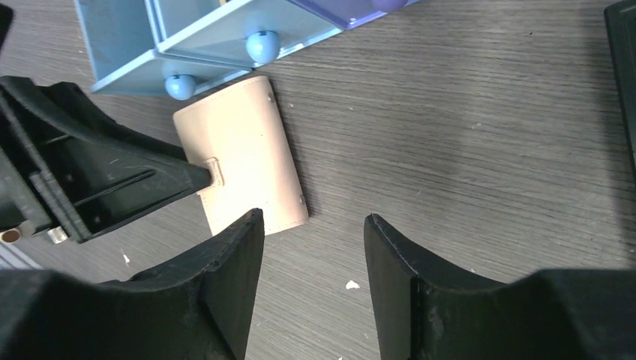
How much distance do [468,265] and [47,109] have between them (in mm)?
255

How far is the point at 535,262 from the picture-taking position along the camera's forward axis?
0.168 m

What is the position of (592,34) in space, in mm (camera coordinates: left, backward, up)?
(-121, -143, 65)

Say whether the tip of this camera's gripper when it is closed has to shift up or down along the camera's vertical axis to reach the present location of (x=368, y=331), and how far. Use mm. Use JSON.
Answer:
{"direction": "down", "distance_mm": 88}

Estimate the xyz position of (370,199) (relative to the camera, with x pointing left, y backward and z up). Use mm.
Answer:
(-33, -208, -11)

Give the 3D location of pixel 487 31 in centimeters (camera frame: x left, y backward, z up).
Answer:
(-8.4, -16.2, 7.5)

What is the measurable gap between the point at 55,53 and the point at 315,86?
344mm

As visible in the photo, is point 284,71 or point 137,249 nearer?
point 284,71

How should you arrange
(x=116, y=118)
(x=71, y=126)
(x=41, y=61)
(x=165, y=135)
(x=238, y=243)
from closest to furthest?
1. (x=238, y=243)
2. (x=71, y=126)
3. (x=165, y=135)
4. (x=116, y=118)
5. (x=41, y=61)

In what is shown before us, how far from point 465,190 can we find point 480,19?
3.49 inches

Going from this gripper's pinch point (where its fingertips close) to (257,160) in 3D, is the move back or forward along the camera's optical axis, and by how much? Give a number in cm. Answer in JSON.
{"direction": "forward", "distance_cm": 7.2}

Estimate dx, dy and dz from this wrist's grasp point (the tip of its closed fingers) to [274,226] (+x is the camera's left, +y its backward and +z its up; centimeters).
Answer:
(2.9, -7.6, -1.4)

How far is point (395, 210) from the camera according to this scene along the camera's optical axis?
0.201 m

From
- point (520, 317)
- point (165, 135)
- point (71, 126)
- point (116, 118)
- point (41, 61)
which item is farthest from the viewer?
point (41, 61)

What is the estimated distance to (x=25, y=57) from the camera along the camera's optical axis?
40.2 centimetres

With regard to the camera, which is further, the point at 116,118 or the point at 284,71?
the point at 116,118

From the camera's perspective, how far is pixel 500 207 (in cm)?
17.2

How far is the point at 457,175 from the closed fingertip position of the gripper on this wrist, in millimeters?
88

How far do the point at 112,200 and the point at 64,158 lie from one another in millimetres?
36

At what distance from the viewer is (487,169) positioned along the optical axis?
0.172 meters

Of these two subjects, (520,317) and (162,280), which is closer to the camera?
(520,317)

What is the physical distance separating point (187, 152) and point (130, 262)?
0.661 feet

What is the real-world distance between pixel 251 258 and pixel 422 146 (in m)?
0.119

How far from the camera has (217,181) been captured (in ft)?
0.770

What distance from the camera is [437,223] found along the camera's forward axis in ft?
0.624

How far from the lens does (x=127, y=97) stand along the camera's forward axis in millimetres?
314

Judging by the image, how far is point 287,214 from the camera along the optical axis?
0.732 ft
